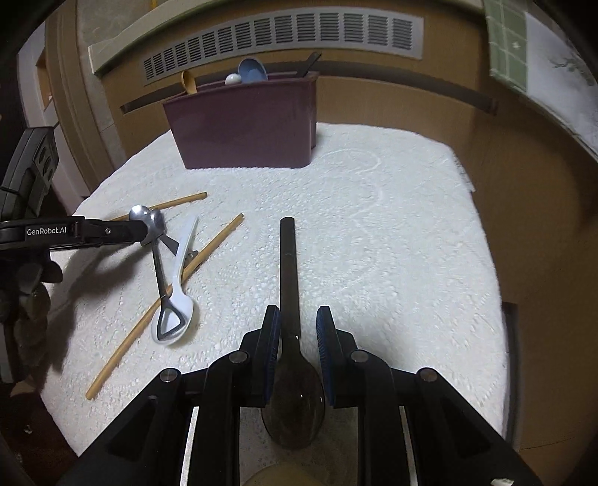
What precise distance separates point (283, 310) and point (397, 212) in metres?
0.14

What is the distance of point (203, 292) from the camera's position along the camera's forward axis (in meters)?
0.15

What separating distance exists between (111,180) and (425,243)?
48.8 centimetres

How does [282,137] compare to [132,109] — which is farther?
[132,109]

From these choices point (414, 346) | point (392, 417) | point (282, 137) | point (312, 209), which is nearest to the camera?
point (392, 417)

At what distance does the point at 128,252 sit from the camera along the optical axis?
7.25 inches

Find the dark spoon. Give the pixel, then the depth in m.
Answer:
(290, 262), 0.163 m

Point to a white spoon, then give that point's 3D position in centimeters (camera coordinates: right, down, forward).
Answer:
[179,277], at (-8.9, 1.8, 15.7)

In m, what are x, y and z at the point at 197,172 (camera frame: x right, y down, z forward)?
(-0.133, -0.106, 0.269)

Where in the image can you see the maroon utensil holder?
[243, 123]

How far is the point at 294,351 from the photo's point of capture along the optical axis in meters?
0.12

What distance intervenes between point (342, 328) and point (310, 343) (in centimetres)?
2.2

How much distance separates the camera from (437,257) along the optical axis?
6.25 inches

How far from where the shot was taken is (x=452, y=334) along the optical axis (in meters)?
0.12

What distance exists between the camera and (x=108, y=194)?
27.1 centimetres

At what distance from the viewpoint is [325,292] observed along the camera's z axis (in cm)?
14.9

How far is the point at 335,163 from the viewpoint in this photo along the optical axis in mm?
257

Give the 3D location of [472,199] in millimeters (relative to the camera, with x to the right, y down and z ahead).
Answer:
(201, -63, 204)

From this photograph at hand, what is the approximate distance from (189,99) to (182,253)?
7.00 inches

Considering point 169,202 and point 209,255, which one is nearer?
point 209,255

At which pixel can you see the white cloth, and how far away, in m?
(392,232), 0.179 m
